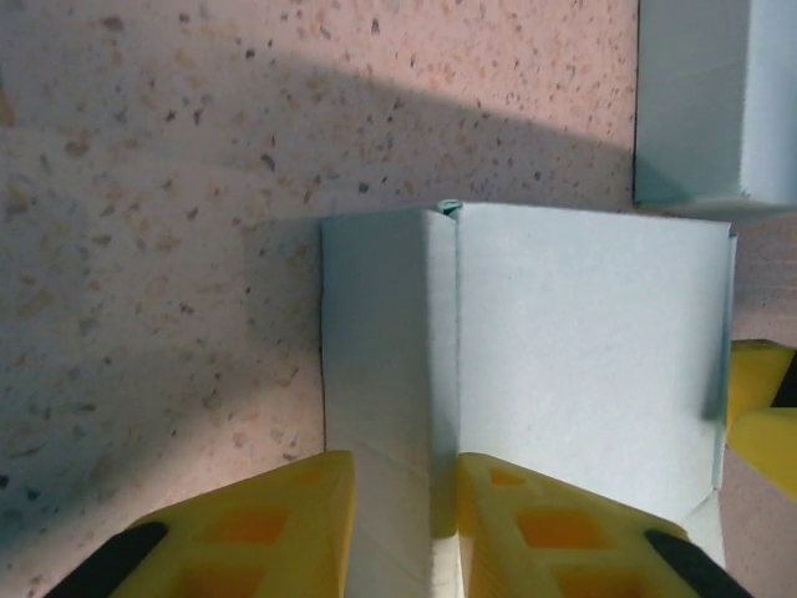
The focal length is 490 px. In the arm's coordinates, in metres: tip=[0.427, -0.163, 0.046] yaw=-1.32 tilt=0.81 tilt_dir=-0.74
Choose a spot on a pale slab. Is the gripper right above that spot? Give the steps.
Pale slab: at (717, 100)
Going straight down, the gripper lands at: (405, 476)
Error right in the image ≈ 0.155 m
Error up in the image ≈ 0.104 m
Image right, in the arm's axes = (cos(yaw), sin(yaw)) = (cos(-1.32), sin(-1.32)) = (0.248, -0.969)
Image up, in the arm's axes = (-sin(yaw), cos(yaw)) = (0.969, 0.248)
Move = error right × image right + error up × image up = 0.155 × (0.248, -0.969) + 0.104 × (0.969, 0.248) = (0.139, -0.124) m
New position = tip + move = (0.427, -0.163) + (0.139, -0.124) = (0.566, -0.287) m
Length of the move = √(0.139² + (-0.124)²) = 0.186 m
Lined up (within 0.02 m)? 0.186 ≥ 0.02, so no
